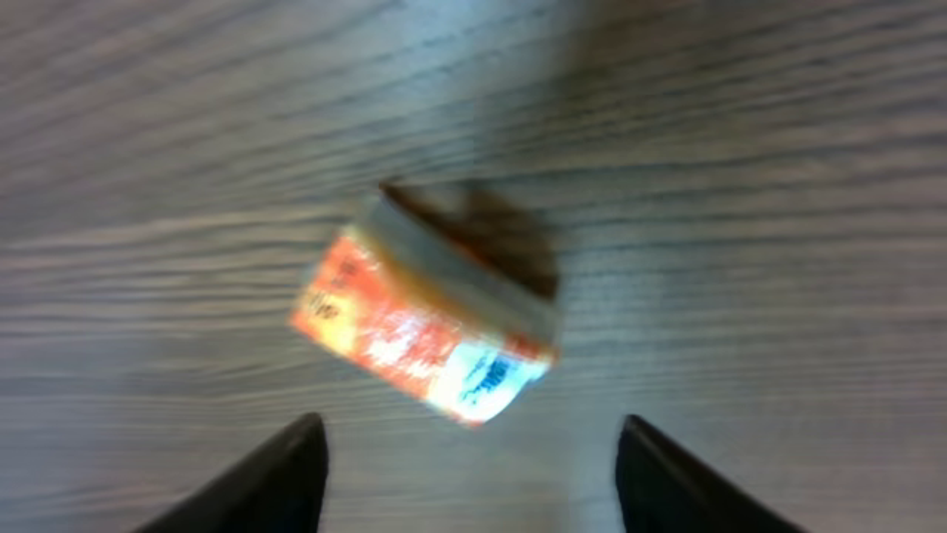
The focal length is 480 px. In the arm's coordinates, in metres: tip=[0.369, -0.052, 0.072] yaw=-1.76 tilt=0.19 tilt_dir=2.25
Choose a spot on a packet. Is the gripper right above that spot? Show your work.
Packet: pixel (409, 310)
Going straight down, the gripper lands at: (500, 243)
Offset right in the image ≈ -0.024 m
Offset up in the image ≈ -0.006 m
Image right, in the arm's axes = (cos(yaw), sin(yaw)) = (cos(-1.76), sin(-1.76)) = (-0.188, -0.982)
Image up, in the arm's axes = (-sin(yaw), cos(yaw)) = (0.982, -0.188)
Move = offset right * image right + offset up * image up = -0.024 * (-0.188, -0.982) + (-0.006) * (0.982, -0.188) = (-0.001, 0.025) m
Goal = tip + move = (0.369, -0.052) + (-0.001, 0.025) = (0.368, -0.027) m
Distance to move = sqrt((-0.001)^2 + 0.025^2) = 0.025 m
Lined up (within 0.02 m)? 0.025 >= 0.02, so no
